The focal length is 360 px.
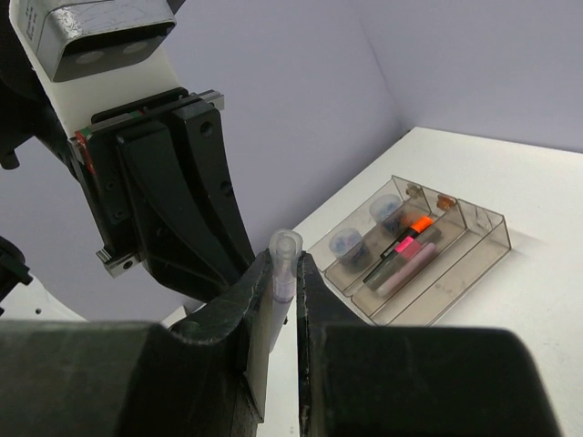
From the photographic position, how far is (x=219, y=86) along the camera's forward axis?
0.712 meters

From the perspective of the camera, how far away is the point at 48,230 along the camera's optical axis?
2.170ft

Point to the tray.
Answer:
[483,238]

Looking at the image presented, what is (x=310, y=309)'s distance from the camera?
0.285 ft

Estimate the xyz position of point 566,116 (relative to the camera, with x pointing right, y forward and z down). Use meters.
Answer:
(0.417, 0.552, -0.156)

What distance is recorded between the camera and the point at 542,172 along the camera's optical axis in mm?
579

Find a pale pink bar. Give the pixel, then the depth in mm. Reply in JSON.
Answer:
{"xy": [407, 268], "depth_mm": 553}

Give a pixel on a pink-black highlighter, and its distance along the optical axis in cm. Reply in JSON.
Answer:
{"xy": [401, 247], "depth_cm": 57.1}

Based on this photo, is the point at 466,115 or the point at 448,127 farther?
the point at 448,127

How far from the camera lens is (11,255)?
0.420 metres

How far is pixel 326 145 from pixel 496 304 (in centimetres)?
52.1

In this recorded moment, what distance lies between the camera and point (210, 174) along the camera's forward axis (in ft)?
0.589

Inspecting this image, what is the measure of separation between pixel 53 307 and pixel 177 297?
369 millimetres

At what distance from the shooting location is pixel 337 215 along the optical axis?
2.582 ft

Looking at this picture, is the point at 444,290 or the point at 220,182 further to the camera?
the point at 444,290

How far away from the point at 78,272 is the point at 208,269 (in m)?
0.650

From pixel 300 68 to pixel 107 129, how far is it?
2.253ft

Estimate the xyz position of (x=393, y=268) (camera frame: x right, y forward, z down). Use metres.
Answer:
(0.147, 0.559, 0.080)

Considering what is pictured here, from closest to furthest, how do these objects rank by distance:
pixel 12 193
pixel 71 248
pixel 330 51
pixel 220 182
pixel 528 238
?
pixel 220 182, pixel 528 238, pixel 12 193, pixel 71 248, pixel 330 51

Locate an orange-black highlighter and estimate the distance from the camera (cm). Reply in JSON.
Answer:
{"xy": [419, 223], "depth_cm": 61.0}

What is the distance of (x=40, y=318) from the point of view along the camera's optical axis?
1.415 ft
